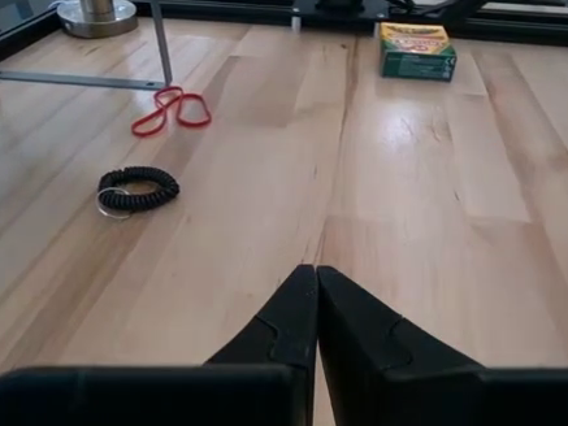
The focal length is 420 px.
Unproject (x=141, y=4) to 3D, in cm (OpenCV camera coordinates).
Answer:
(-20.3, -29.6, 59.1)

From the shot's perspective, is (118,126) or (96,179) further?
(118,126)

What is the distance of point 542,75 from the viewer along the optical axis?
1.497 feet

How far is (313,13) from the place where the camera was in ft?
1.77

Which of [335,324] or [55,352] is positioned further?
[55,352]

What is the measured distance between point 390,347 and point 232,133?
1.020 feet

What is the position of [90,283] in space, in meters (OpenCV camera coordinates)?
(-0.108, 0.039, 0.232)

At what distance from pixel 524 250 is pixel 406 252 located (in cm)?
7.4

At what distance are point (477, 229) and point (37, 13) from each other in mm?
578

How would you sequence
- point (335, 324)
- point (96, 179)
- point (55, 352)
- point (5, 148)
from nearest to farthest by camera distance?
point (335, 324), point (55, 352), point (96, 179), point (5, 148)

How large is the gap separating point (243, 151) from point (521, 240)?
8.10 inches

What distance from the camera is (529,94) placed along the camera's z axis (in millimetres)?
423

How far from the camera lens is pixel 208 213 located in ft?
0.91

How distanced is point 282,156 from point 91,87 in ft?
0.75

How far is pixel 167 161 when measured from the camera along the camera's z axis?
0.32m

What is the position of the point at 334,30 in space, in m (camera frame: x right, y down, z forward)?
(0.066, -0.241, 0.554)

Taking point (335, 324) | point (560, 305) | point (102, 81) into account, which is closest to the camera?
point (335, 324)

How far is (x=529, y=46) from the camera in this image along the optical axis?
0.52 m

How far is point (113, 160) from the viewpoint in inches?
12.71

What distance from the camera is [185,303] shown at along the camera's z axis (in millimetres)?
223

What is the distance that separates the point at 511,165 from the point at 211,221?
23.3cm

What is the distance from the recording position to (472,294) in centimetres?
23.1

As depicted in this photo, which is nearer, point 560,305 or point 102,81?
point 560,305
